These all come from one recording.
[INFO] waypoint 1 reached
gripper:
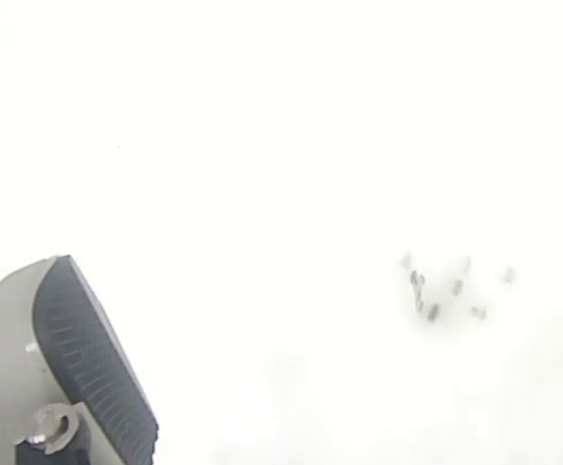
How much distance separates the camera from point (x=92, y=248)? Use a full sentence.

In camera coordinates, point (x=92, y=248) has a depth of 32.0 cm.

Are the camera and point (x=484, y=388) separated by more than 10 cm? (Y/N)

Y

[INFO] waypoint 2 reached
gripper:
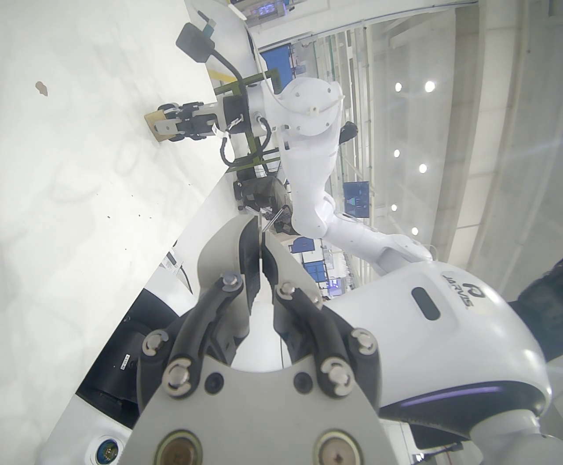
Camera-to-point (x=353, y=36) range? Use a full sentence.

Point (x=353, y=36) is at a depth of 385.8 cm.

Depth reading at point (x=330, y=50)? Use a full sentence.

The distance between the camera and point (x=330, y=50) comes out to 417.1 cm.

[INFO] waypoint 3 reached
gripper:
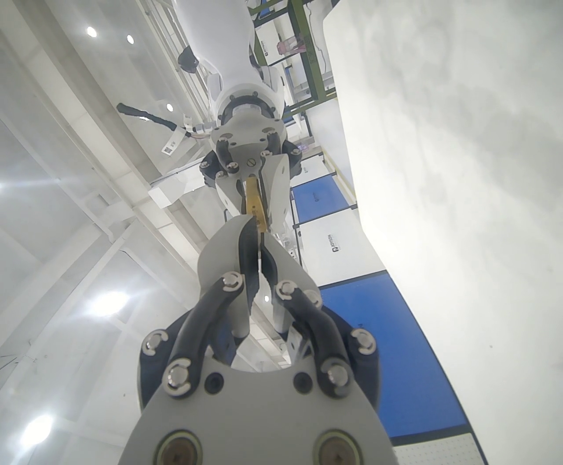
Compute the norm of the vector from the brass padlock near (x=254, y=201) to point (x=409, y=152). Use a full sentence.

The actual distance between the brass padlock near (x=254, y=201) and point (x=409, y=152) is close to 26.3 cm.

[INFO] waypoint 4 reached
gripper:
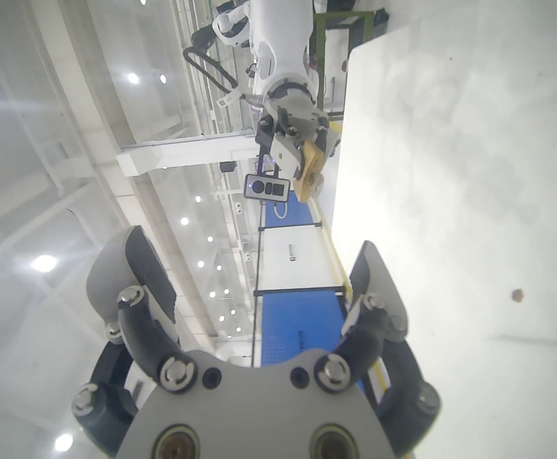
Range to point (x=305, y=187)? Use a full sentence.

The camera sees point (x=305, y=187) at a depth of 17.5 cm.

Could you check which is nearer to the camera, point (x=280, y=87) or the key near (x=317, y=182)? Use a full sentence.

Of the two, point (x=280, y=87) and the key near (x=317, y=182), the one nearest the camera is the key near (x=317, y=182).

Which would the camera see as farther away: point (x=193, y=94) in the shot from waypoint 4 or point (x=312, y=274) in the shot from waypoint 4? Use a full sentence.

Between point (x=312, y=274) in the shot from waypoint 4 and point (x=193, y=94) in the shot from waypoint 4, the one that lies farther from the camera is point (x=193, y=94) in the shot from waypoint 4.

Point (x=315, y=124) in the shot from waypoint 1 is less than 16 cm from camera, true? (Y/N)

N

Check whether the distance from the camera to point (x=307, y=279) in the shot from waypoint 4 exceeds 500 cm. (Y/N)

N

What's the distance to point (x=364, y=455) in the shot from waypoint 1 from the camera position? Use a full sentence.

Looking through the camera, point (x=364, y=455) in the shot from waypoint 1 is about 27.0 cm away.

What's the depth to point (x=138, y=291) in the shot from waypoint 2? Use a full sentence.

The photo places point (x=138, y=291) in the shot from waypoint 2 at a depth of 27.1 cm.

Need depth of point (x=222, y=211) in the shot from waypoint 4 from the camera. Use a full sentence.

The photo places point (x=222, y=211) in the shot from waypoint 4 at a depth of 543.4 cm.

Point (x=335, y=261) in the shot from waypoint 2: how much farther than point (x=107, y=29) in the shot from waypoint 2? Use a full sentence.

With point (x=107, y=29) in the shot from waypoint 2 set to zero depth, point (x=335, y=261) in the shot from waypoint 2 sits at 450.9 cm.

